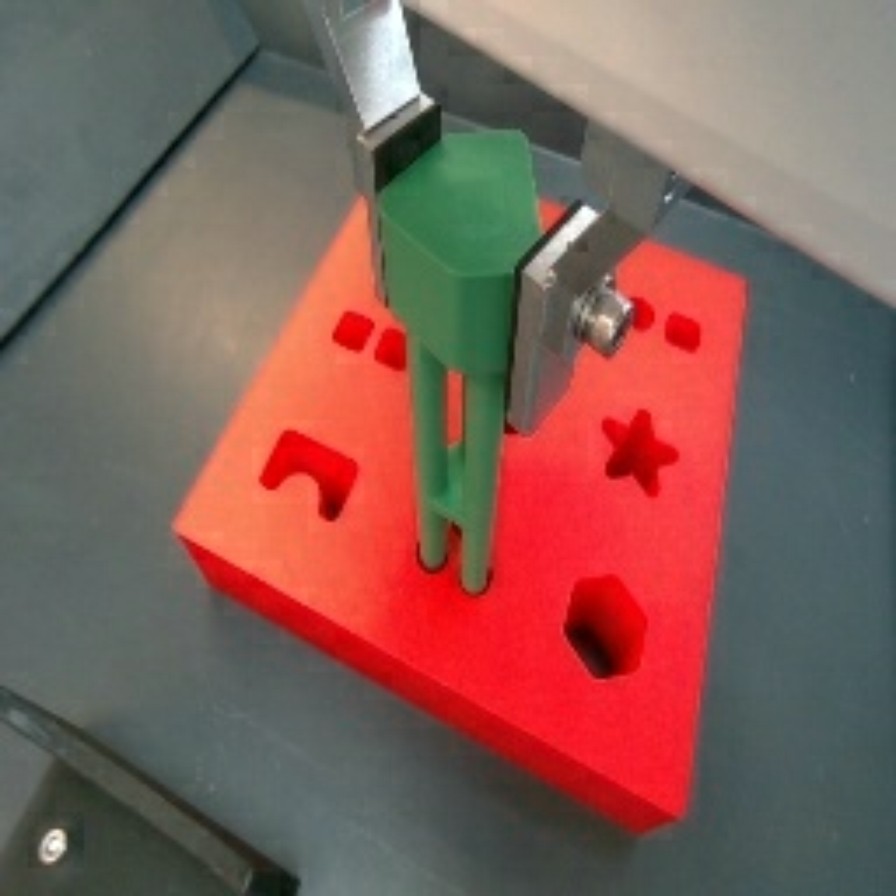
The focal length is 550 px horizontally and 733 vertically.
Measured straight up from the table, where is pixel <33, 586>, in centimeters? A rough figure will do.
0 cm
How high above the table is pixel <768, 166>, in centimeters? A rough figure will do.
23 cm
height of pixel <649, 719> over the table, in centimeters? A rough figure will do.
5 cm
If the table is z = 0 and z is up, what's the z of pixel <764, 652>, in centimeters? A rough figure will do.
0 cm
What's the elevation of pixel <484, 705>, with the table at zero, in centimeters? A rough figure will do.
5 cm
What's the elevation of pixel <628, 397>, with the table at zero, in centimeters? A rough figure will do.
5 cm
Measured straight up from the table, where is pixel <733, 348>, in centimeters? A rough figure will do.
5 cm
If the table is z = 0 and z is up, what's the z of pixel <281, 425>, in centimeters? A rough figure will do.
5 cm
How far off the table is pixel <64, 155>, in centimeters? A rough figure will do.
3 cm
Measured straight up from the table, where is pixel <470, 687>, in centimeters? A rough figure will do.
5 cm
